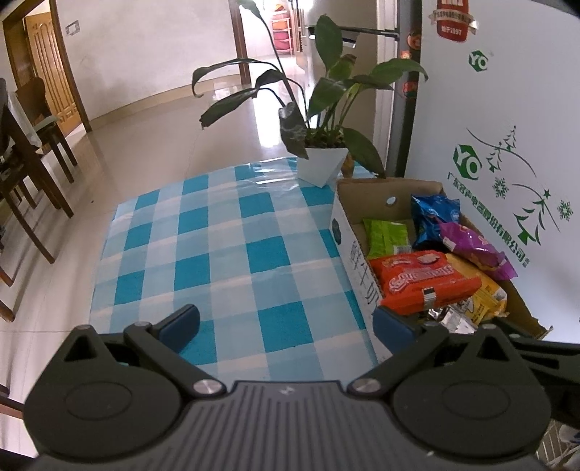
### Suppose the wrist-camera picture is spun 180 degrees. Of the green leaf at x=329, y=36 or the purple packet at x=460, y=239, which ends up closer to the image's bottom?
The green leaf

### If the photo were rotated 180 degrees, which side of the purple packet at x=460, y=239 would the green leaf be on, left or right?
Right

